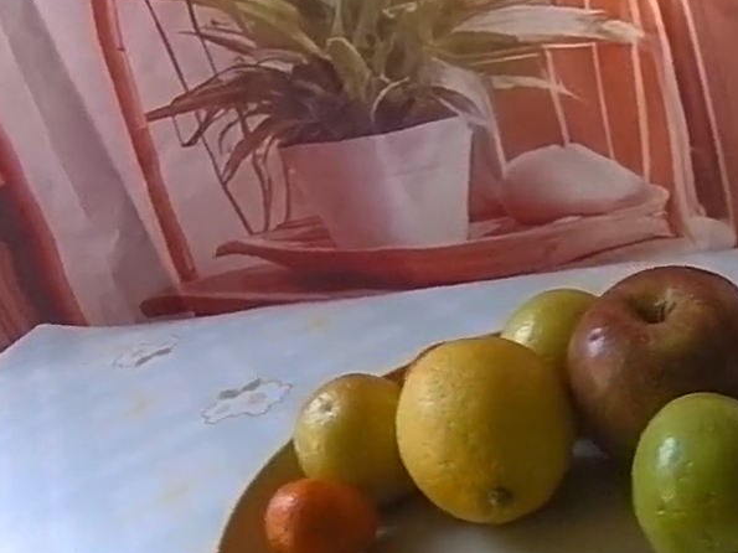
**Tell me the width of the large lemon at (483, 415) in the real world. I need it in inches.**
about 2.1in

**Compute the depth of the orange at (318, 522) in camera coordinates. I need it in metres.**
about 0.284m

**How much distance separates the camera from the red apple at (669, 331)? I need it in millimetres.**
about 261mm

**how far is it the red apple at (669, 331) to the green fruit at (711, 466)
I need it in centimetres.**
about 5.1cm

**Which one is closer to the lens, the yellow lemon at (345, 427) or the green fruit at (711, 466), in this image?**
the green fruit

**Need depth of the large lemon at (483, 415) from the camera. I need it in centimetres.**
about 27.0cm

